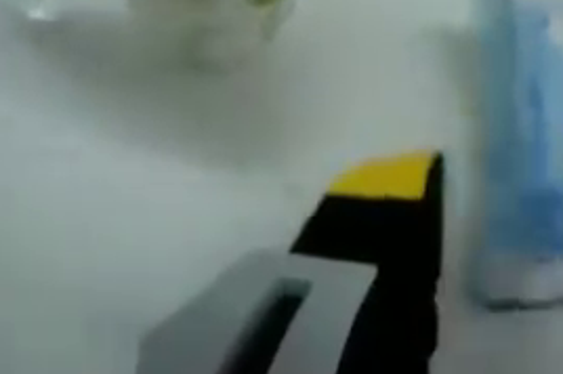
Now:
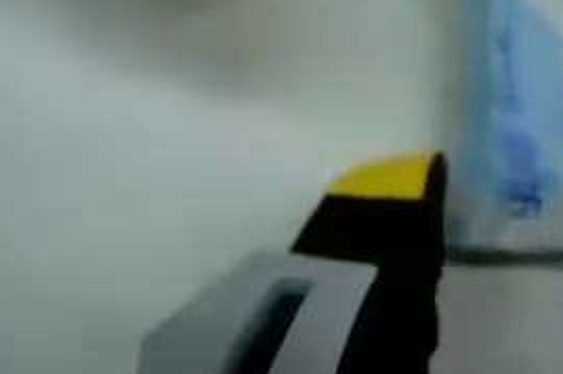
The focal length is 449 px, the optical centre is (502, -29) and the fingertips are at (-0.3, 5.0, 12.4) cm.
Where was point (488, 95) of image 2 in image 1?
[515, 147]
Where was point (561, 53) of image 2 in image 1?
out of view
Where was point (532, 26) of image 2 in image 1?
[557, 70]
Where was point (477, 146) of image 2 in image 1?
[503, 201]
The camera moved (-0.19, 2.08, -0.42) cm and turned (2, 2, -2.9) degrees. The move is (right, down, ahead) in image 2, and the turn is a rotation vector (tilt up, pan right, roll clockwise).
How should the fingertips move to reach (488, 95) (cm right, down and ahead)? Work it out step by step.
Match in image 1: (515, 147)
Lens distortion: too large to triangulate
Estimated depth ~ 13.1 cm
Right of the camera = (x - centre x) * depth / focal length = (488 - 502) * 13.1 / 449 = -0.4 cm
Down from the camera = (y - centre y) * depth / focal length = (95 - (-29)) * 13.1 / 449 = 3.6 cm
Offset = (right, down, depth) - fingertips = (-0.4, 3.6, 13.1) - (-0.3, 5.0, 12.4) = (-0.1, -1.4, 0.7) cm
Would closing now pinch that exact spot? maybe
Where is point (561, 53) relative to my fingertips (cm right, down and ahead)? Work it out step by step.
Match in image 1: out of view, so can't triangulate
Estimated depth ~ 15.0 cm
Right of the camera = (x - centre x) * depth / focal length = (561 - 502) * 15.0 / 449 = 2.0 cm
Down from the camera = (y - centre y) * depth / focal length = (53 - (-29)) * 15.0 / 449 = 2.7 cm
Offset = (right, down, depth) - fingertips = (2.0, 2.7, 15.0) - (-0.3, 5.0, 12.4) = (2.3, -2.3, 2.6) cm
Would closing now pinch that exact spot? no
